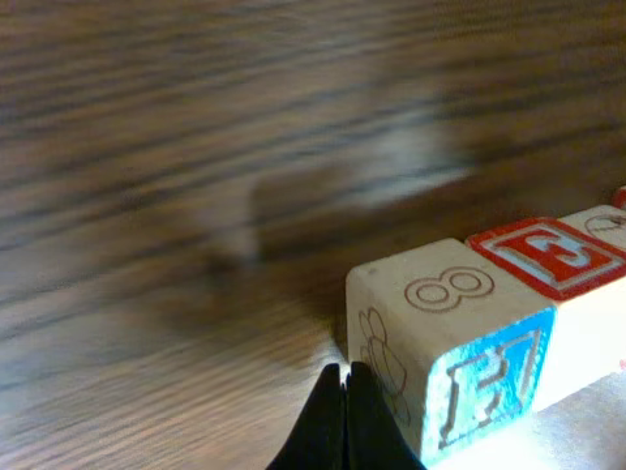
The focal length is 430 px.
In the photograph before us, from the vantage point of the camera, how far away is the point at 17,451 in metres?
0.081

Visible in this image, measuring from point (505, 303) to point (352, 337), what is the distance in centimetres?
3.4

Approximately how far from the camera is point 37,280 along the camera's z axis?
0.071 metres

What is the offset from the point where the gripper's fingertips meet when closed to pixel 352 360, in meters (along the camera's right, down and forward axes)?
(0.002, -0.005, 0.003)

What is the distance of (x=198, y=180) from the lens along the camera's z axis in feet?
0.245

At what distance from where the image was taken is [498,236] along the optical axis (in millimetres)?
100

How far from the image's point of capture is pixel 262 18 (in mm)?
68

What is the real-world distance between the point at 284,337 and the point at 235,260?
0.023 meters

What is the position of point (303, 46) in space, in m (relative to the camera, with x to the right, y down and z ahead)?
(-0.002, -0.032, 0.072)

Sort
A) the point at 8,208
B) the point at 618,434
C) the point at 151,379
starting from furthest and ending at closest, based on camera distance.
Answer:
the point at 618,434, the point at 151,379, the point at 8,208

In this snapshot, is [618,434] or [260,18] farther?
[618,434]

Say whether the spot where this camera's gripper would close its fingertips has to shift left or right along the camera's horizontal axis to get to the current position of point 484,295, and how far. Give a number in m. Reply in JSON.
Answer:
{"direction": "right", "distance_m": 0.026}

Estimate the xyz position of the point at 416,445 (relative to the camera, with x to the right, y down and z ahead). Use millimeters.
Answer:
(19, 39, 76)

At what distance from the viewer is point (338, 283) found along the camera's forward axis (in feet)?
0.310

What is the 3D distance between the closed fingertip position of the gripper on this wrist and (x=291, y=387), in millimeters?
15

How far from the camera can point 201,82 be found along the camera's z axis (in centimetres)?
6.9

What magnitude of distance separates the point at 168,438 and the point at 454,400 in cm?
6.2

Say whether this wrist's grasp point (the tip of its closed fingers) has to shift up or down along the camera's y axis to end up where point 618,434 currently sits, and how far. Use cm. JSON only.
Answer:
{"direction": "down", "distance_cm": 7.5}

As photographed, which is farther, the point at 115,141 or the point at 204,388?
the point at 204,388

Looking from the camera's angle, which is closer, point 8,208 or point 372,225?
point 8,208

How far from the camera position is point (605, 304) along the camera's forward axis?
0.083 metres

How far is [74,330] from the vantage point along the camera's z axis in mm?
77

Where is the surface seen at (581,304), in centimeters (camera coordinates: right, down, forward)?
(5.3, 1.4, 7.8)

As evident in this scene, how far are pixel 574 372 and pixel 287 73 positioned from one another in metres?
0.087

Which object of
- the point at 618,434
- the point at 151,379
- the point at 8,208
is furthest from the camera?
the point at 618,434
